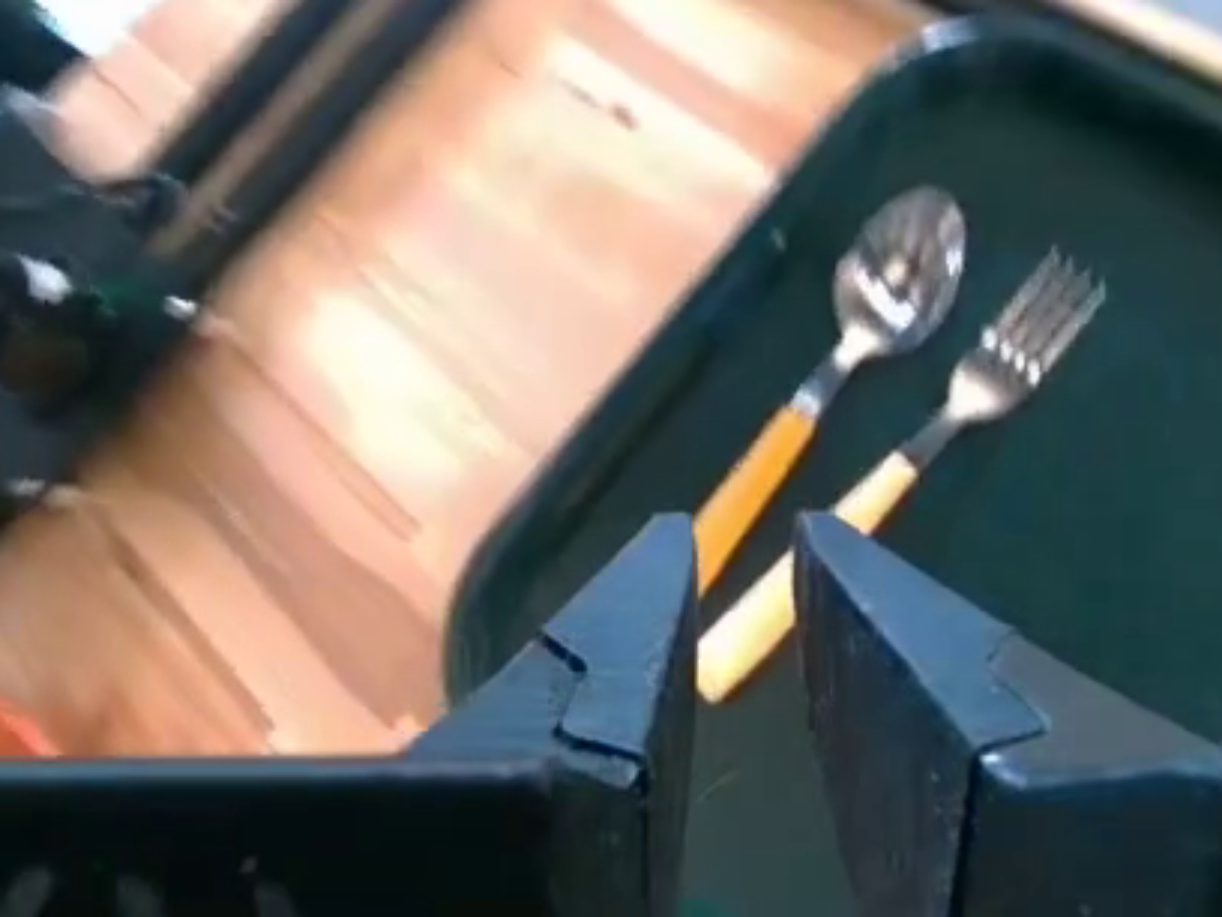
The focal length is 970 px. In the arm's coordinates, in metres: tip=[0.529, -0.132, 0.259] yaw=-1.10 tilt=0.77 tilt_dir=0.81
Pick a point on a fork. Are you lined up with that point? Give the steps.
Fork: pixel (1046, 313)
Going straight down, the gripper lands at: (921, 681)
Gap right in the image ≈ 0.057 m
Gap up in the image ≈ 0.130 m
Image right, in the arm's axes = (cos(yaw), sin(yaw)) = (cos(-1.10), sin(-1.10)) = (0.454, -0.891)
Image up, in the arm's axes = (-sin(yaw), cos(yaw)) = (0.891, 0.454)
Move = gap right · image right + gap up · image up = 0.057 · (0.454, -0.891) + 0.130 · (0.891, 0.454) = (0.142, 0.008) m
New position = tip + move = (0.529, -0.132) + (0.142, 0.008) = (0.671, -0.124) m
Distance to move = √(0.142² + 0.008²) = 0.142 m
Lined up (within 0.02 m)? 0.142 ≥ 0.02, so no
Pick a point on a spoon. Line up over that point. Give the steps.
Spoon: pixel (900, 268)
Going straight down, the gripper lands at: (921, 681)
Gap right in the image ≈ 0.006 m, ignoring height (the point only appears left of the landing spot because of the viewpoint)
Gap up in the image ≈ 0.149 m
Image right, in the arm's axes = (cos(yaw), sin(yaw)) = (cos(-1.10), sin(-1.10)) = (0.454, -0.891)
Image up, in the arm's axes = (-sin(yaw), cos(yaw)) = (0.891, 0.454)
Move = gap right · image right + gap up · image up = 0.006 · (0.454, -0.891) + 0.149 · (0.891, 0.454) = (0.135, 0.062) m
New position = tip + move = (0.529, -0.132) + (0.135, 0.062) = (0.664, -0.070) m
Distance to move = √(0.135² + 0.062²) = 0.149 m
Lined up already (within 0.02 m)? 0.149 ≥ 0.02, so no
